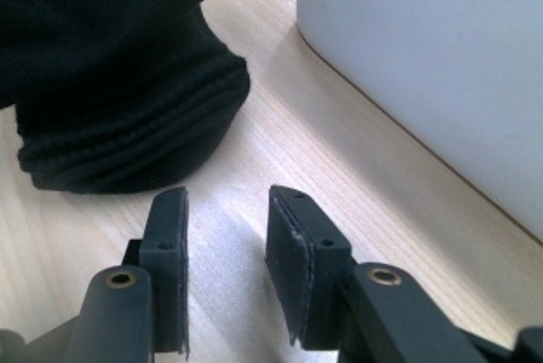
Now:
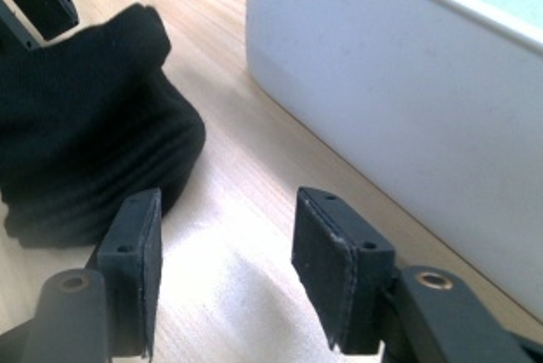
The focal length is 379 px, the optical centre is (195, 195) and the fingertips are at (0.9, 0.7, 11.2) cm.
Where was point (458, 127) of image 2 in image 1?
out of view
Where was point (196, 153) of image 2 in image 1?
[239, 103]
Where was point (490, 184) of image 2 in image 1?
out of view
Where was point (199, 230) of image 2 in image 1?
[240, 194]
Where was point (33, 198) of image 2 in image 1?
[55, 128]
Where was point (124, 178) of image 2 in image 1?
[156, 119]
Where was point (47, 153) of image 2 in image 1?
[74, 71]
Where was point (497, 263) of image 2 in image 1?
out of view
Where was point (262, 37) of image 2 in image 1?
out of view
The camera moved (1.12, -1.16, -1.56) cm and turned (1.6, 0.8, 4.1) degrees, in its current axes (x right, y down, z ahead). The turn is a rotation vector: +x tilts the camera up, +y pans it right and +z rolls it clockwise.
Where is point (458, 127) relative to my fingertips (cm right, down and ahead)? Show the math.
Match in image 1: out of view, so can't triangulate
Depth by eye: about 10.2 cm
Right of the camera = (x - centre x) * depth / focal length = (458 - 195) * 10.2 / 379 = 7.1 cm
Down from the camera = (y - centre y) * depth / focal length = (127 - 195) * 10.2 / 379 = -1.8 cm
Offset = (right, down, depth) - fingertips = (7.1, -1.8, 10.2) - (0.9, 0.7, 11.2) = (6.2, -2.5, -1.0) cm
If I closed now, would that point be between the fingertips? no
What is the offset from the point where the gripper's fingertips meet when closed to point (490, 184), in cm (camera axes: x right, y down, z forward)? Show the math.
Match in image 1: out of view, so can't triangulate
Depth by eye: about 10.5 cm
Right of the camera = (x - centre x) * depth / focal length = (490 - 195) * 10.5 / 379 = 8.2 cm
Down from the camera = (y - centre y) * depth / focal length = (184 - 195) * 10.5 / 379 = -0.3 cm
Offset = (right, down, depth) - fingertips = (8.2, -0.3, 10.5) - (0.9, 0.7, 11.2) = (7.3, -1.0, -0.7) cm
If I closed now, would that point be between the fingertips? no
